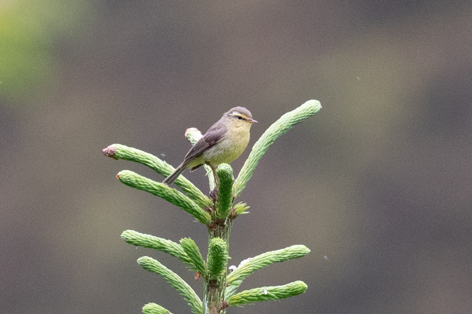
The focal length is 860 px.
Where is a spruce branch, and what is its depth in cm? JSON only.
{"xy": [158, 168], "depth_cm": 64.8}
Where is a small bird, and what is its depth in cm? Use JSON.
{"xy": [218, 143], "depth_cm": 79.0}
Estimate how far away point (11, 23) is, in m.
0.828
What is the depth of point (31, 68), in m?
0.880
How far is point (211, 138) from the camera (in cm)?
78.8
